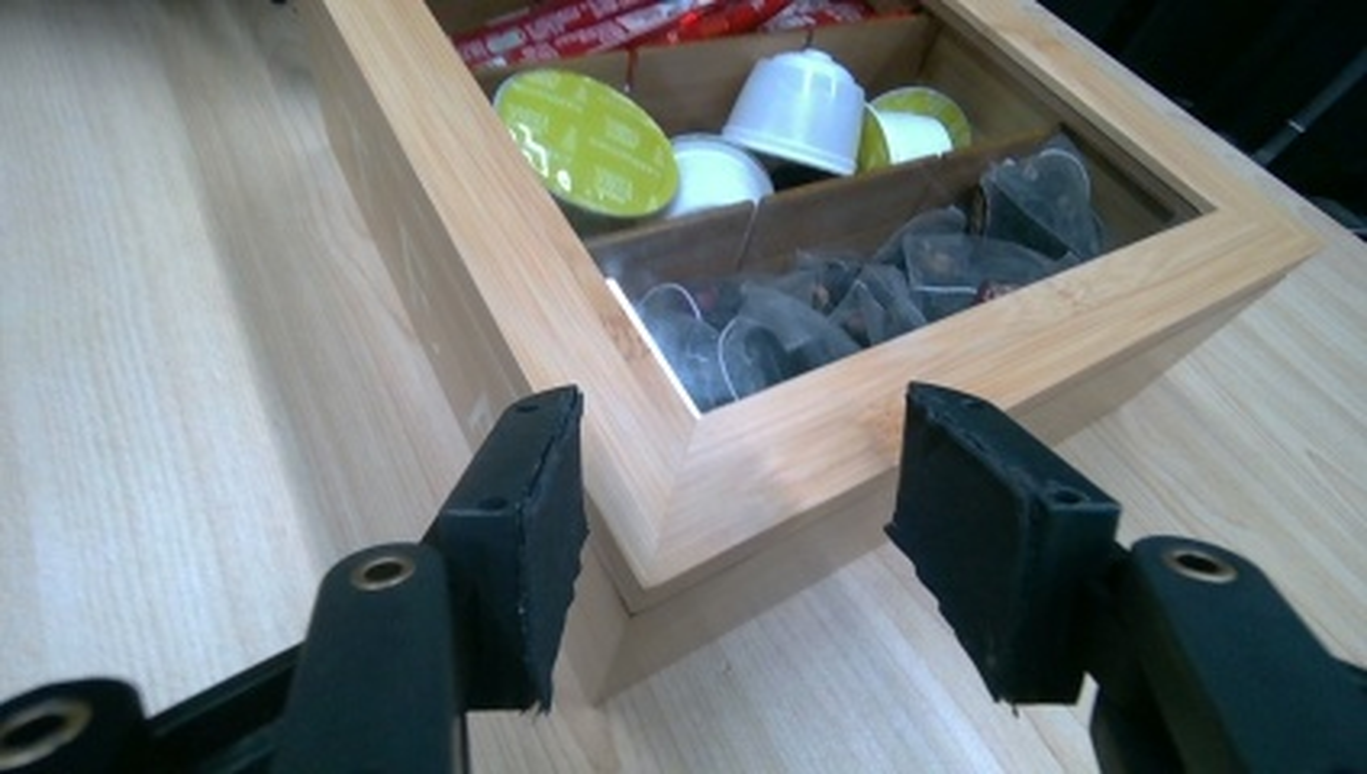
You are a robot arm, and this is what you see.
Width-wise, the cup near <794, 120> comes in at 1.6 inches.
